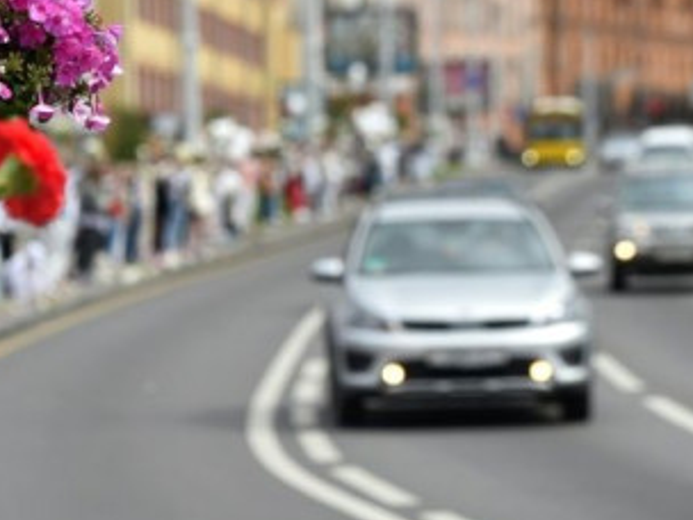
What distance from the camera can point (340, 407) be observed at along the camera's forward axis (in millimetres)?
22920

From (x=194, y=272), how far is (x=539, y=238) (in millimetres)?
32003

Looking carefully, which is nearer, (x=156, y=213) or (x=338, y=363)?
(x=338, y=363)

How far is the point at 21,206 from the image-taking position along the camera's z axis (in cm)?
431

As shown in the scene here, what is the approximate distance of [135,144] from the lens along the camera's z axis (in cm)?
6828

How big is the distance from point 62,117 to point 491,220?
1863cm

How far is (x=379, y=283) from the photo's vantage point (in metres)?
23.1

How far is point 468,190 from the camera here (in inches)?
1596

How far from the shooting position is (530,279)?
75.5ft

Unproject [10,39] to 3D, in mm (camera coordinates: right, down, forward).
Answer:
(-527, -345, 5371)

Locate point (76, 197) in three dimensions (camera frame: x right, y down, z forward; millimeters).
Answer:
(-3713, -861, 47203)

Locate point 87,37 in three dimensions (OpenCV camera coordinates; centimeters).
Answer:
(-41, -35, 541)

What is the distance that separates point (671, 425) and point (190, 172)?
35.1 meters

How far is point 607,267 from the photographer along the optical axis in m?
49.0

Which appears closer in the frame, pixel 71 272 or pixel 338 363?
pixel 338 363

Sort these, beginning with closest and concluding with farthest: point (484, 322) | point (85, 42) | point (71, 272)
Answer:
point (85, 42), point (484, 322), point (71, 272)

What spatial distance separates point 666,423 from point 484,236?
187 cm

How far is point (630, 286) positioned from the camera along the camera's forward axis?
156 ft

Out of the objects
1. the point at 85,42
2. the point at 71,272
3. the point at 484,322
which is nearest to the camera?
the point at 85,42

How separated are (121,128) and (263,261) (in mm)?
8841

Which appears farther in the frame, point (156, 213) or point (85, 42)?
point (156, 213)

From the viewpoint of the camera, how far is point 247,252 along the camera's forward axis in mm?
63947

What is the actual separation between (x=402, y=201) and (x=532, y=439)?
4236 mm
